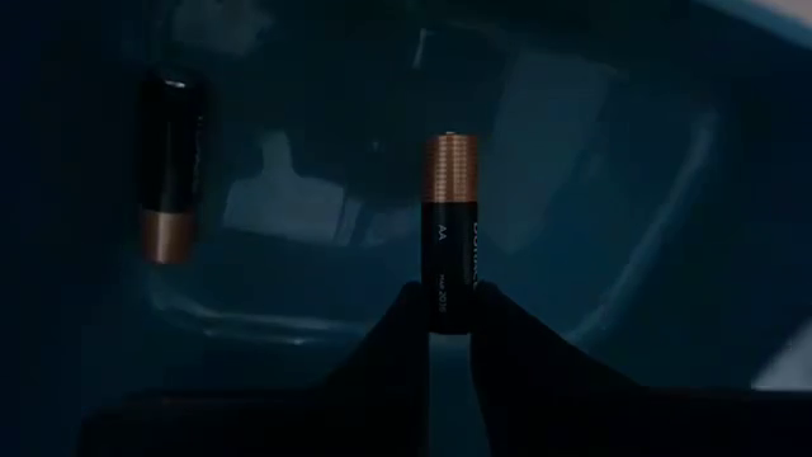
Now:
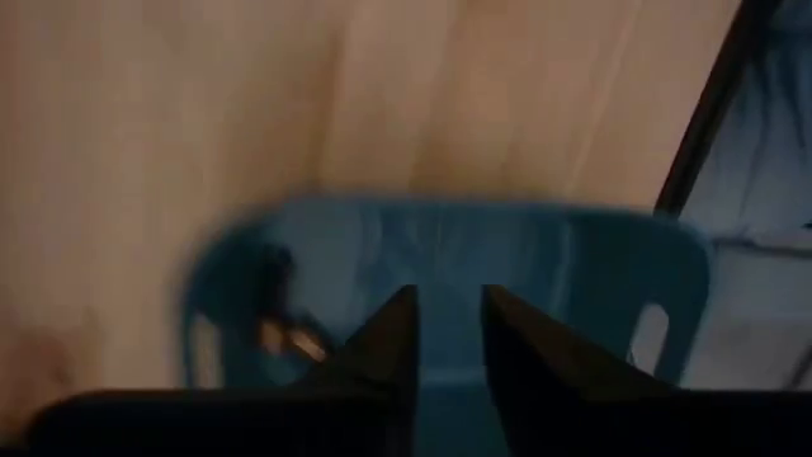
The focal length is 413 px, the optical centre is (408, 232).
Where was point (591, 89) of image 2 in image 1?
out of view
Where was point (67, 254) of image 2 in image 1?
out of view
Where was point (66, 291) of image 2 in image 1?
out of view
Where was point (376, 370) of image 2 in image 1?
on the gripper
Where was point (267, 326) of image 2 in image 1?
[159, 222]
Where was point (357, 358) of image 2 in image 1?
on the gripper
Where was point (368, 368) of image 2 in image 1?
on the gripper
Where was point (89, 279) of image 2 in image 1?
out of view
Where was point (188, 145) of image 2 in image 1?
out of view
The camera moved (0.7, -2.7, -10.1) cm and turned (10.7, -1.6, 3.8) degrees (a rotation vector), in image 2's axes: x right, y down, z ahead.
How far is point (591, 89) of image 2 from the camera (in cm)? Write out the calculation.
In image 1: out of view, so can't triangulate
Estimated depth ≈ 21.5 cm
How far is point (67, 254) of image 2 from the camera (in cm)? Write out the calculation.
In image 1: out of view, so can't triangulate
Estimated depth ≈ 18.7 cm
